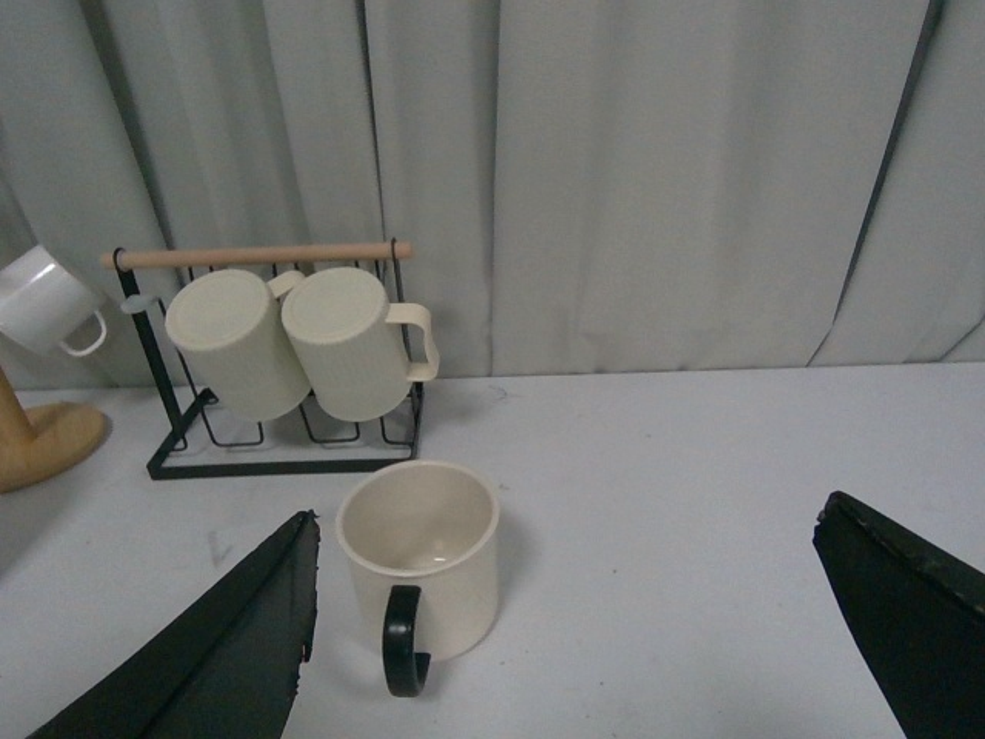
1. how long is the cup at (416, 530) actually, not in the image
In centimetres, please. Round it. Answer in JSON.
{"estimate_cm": 12}
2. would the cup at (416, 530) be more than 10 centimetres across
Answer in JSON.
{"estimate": false}
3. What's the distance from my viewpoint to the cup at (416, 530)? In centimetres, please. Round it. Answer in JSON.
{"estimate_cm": 43}
